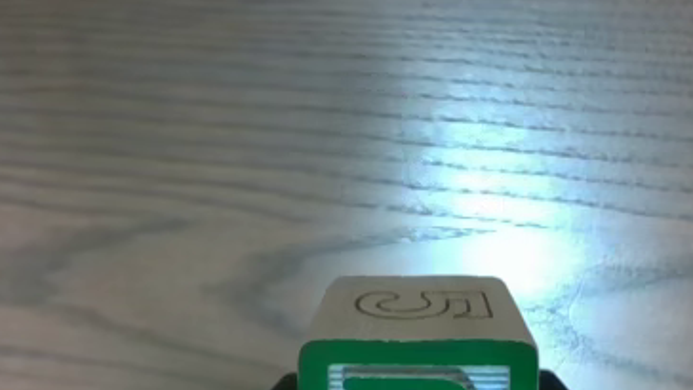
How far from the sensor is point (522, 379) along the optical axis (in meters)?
0.075

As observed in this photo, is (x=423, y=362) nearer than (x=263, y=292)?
Yes

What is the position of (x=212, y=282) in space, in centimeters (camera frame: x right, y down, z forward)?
(-5.0, 3.3, 23.7)

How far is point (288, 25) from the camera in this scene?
0.583 feet

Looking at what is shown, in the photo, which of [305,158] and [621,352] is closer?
[305,158]

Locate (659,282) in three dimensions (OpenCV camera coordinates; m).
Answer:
(0.107, 0.030, 0.201)

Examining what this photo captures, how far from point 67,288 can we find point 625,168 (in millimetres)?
211

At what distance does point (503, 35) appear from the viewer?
0.167 m

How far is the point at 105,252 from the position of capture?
238 millimetres

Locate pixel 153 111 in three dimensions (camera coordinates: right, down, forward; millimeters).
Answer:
(-60, -26, 201)

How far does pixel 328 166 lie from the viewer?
201 millimetres

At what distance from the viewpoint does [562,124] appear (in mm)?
178

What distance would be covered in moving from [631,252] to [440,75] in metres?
0.088

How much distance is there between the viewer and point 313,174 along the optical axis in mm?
203

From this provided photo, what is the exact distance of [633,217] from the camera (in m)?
0.190

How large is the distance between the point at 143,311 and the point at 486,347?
204 mm

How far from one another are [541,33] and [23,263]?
20.8 centimetres

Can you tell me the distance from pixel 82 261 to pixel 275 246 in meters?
0.077

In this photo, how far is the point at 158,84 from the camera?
196mm

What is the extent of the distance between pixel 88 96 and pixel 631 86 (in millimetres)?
165

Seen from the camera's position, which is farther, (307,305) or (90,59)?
(307,305)

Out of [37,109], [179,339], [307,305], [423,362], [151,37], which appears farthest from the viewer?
[179,339]

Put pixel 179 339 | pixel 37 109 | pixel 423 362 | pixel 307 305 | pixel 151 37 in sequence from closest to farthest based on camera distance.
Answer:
pixel 423 362
pixel 151 37
pixel 37 109
pixel 307 305
pixel 179 339
